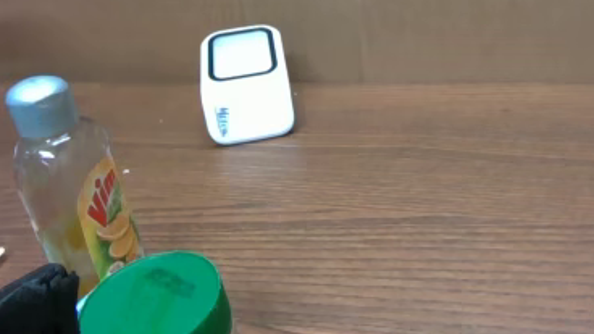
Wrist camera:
1. Viewing this photo on a small screen that starts at the top and scrolls down, which of the green lid or the bottle at (65, 171) comes into view first?
the bottle
2. Starting at the bottle at (65, 171) and applying the offset to the green lid twice, on which side of the green lid do you land, right or left?
right
3. If the bottle at (65, 171) shifted slightly left in the frame, would the horizontal distance between the bottle at (65, 171) and the green lid shrink?
no
